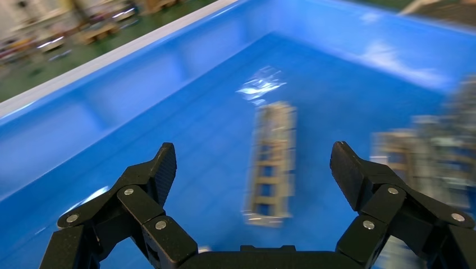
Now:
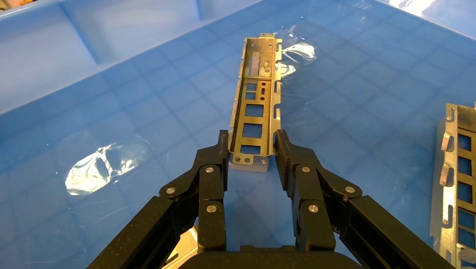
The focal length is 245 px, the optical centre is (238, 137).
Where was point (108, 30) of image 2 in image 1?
[113, 104]
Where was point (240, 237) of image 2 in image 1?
hidden
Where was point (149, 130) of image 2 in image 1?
hidden
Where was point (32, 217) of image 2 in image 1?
out of view
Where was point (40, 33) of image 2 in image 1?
[61, 116]
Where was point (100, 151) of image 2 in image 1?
hidden
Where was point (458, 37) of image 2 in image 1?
[386, 77]
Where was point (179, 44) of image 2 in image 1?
[171, 105]
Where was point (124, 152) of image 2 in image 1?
hidden
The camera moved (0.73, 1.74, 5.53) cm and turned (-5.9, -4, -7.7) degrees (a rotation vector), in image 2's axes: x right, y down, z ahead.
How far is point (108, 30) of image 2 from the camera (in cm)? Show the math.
In image 1: (113, 104)
Lens distortion: small
Without the rotation = (113, 104) rotated by (5.9, 4, 7.7) degrees = (138, 64)
Parallax in y = 64 − 30 = 34 px
Pixels from centre = 64 − 137 = -73 px
Depth = (focal length × move down − pixels from centre × move ahead) / parallax = (245 × 1.74 − (-73) × 5.53) / 34 = (426.3 − (-403.69)) / 34 = 829.99 / 34 = 24.4 cm
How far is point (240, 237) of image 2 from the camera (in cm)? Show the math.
In image 1: hidden, so can't triangulate
Estimated depth ≈ 15.3 cm
